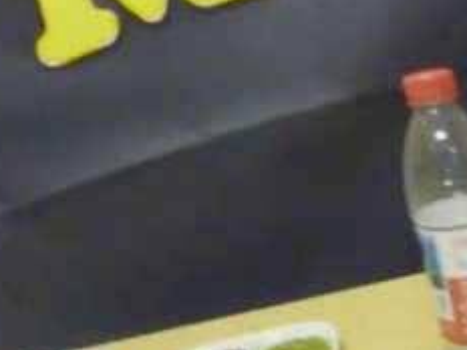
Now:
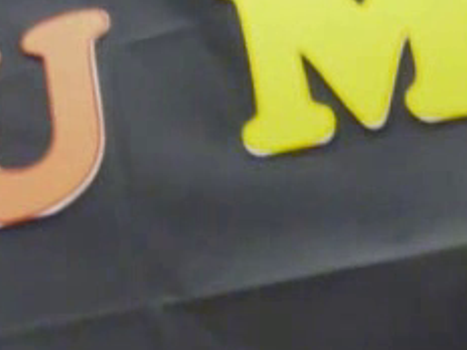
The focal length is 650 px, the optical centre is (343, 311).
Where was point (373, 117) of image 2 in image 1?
[153, 12]
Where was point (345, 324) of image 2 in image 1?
[148, 218]
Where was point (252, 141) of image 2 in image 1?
[46, 54]
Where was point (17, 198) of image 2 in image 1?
out of view
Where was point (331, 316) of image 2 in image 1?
[134, 212]
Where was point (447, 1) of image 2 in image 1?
out of view
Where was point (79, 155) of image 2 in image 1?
out of view
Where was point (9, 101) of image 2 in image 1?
out of view
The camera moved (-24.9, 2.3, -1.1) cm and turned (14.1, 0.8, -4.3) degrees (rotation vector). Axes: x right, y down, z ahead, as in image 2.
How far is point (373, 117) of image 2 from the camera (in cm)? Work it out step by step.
Same point in image 1: (153, 12)
Lens distortion: too large to triangulate
Depth ~ 75.6 cm
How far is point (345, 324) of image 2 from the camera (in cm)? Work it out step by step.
Same point in image 1: (148, 218)
Lens distortion: too large to triangulate
Depth ~ 78.5 cm
